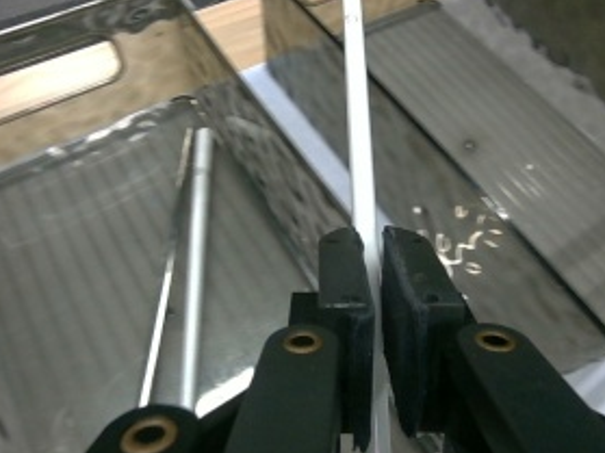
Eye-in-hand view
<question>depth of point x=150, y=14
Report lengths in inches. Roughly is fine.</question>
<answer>It's 10 inches away.</answer>
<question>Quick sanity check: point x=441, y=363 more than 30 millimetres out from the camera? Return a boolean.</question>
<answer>True</answer>
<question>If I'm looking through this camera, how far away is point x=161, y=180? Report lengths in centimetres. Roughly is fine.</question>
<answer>It's 27 centimetres away.</answer>
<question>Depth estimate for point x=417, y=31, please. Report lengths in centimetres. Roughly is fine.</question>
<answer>Roughly 34 centimetres.</answer>
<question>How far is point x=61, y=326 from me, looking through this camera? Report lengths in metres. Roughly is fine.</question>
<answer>About 0.23 metres from the camera.</answer>
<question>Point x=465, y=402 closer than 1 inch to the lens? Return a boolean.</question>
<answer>False</answer>
